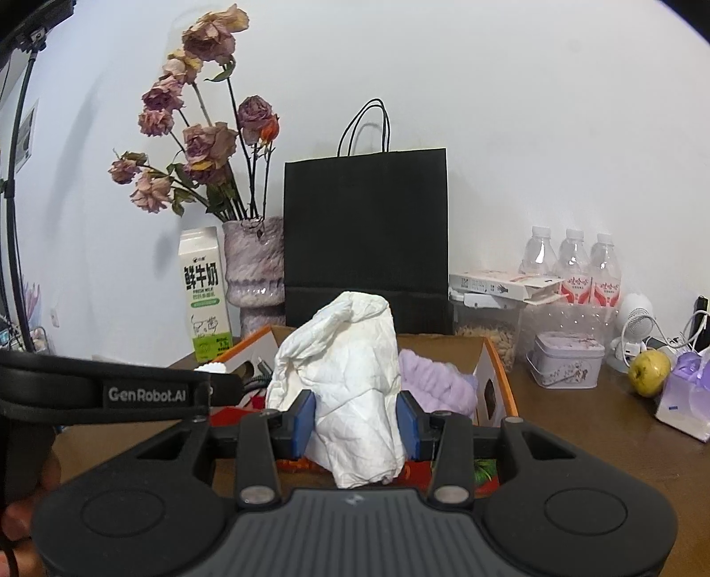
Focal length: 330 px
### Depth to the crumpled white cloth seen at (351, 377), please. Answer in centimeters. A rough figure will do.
15 centimeters.

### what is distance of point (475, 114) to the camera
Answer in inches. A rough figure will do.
18 inches.

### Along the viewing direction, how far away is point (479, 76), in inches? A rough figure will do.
17 inches.

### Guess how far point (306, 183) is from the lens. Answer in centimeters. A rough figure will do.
47 centimeters.

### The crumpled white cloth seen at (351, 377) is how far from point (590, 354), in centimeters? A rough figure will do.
41 centimeters.

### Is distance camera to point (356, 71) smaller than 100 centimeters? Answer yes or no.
Yes.

